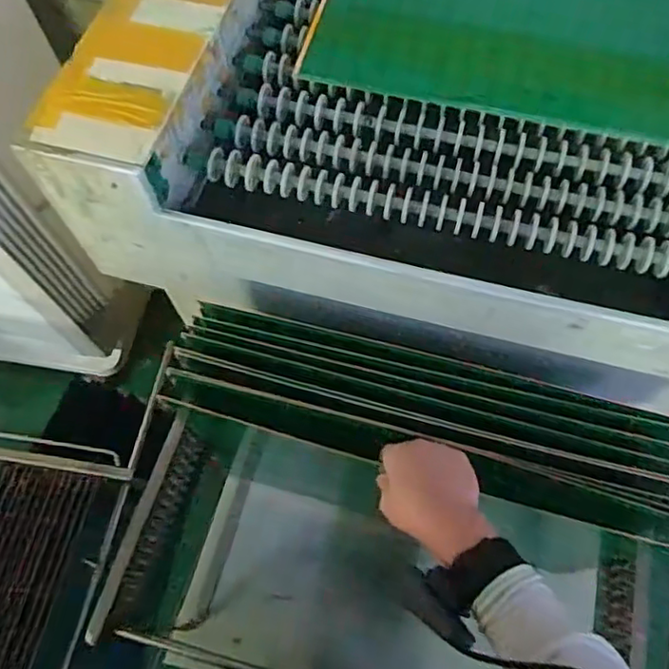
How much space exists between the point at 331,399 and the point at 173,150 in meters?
0.36

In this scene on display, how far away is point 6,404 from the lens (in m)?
1.59

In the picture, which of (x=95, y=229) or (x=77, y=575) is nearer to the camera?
(x=95, y=229)

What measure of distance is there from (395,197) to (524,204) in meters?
0.14

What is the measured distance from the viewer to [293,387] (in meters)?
0.80

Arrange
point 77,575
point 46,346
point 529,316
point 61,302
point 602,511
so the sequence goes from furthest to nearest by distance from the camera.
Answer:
point 46,346 > point 61,302 > point 77,575 > point 602,511 > point 529,316

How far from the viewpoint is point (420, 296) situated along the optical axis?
0.70 metres

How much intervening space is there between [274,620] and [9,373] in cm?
102.1

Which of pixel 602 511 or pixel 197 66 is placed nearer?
pixel 197 66

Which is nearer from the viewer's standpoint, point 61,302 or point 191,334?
point 191,334

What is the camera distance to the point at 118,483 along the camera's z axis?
40.99 inches

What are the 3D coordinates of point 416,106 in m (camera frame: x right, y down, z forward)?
(0.103, -0.285, 0.753)

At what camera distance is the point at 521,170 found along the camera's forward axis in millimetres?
707

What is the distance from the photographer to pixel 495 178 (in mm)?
697

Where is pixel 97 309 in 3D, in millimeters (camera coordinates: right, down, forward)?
(-540, -60, 1424)

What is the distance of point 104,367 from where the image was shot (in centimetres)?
159.0

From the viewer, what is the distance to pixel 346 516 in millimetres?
978

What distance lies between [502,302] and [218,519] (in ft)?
2.06

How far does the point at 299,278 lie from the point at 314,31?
34.2 cm

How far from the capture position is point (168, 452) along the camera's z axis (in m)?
0.80

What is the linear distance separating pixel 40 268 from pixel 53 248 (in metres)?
0.05

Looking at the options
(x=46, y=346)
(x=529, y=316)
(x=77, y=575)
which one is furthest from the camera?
(x=46, y=346)

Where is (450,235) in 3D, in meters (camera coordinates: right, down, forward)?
(0.130, -0.112, 0.681)
